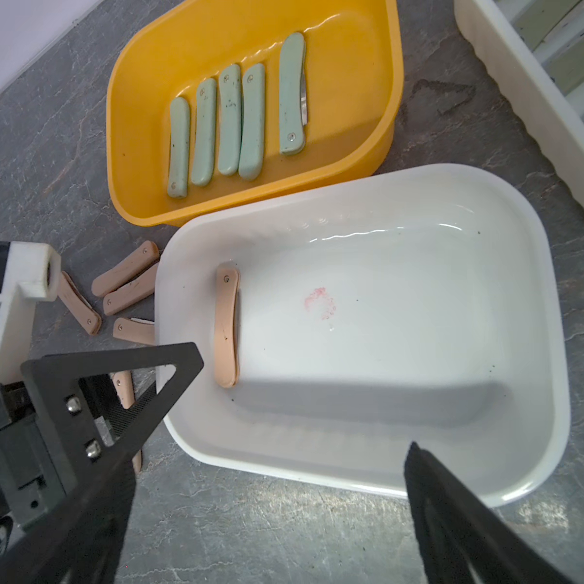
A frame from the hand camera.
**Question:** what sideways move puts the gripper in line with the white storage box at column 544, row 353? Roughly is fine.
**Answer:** 14 cm to the right or so.

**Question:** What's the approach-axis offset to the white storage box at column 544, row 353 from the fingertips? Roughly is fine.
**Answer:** Close to 7 cm.

